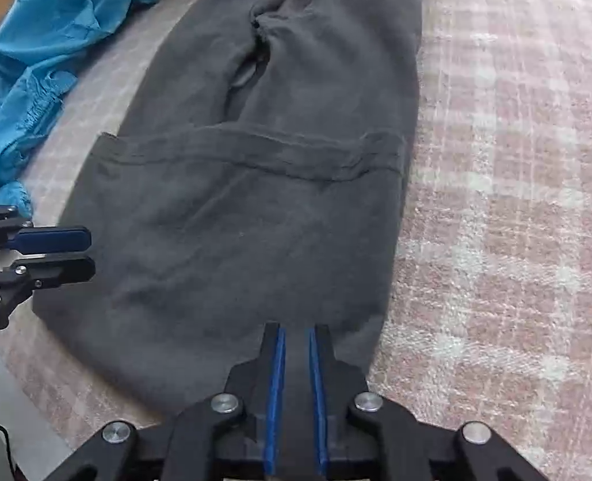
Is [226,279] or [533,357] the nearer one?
[533,357]

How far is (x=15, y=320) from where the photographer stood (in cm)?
25.2

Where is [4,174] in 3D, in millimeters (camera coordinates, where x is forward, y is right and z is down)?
(347, -391, -89)

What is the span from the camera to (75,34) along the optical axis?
1.247ft

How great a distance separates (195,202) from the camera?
189 millimetres

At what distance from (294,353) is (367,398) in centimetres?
6.9

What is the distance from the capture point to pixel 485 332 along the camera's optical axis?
4.84 inches

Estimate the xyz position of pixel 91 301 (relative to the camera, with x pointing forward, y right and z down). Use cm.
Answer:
(19.3, -12.9, 3.8)

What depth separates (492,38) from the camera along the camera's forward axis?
0.575 ft

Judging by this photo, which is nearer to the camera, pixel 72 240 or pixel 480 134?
pixel 480 134

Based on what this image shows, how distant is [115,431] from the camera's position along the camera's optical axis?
6.3cm

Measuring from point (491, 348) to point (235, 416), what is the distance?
0.337ft

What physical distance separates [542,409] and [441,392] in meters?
0.045

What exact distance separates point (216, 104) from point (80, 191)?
0.444ft

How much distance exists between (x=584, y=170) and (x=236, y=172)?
18.1cm

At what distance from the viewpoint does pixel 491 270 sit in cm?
13.1

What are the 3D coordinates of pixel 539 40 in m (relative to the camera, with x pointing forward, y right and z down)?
(0.161, 0.159, -0.130)

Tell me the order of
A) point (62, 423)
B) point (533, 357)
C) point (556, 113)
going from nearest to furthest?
point (533, 357), point (556, 113), point (62, 423)

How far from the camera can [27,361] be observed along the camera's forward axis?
0.733ft

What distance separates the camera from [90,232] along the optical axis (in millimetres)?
214

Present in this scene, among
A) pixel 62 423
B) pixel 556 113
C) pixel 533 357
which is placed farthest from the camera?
pixel 62 423

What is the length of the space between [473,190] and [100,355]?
0.217 m

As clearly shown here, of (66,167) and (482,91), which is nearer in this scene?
(482,91)
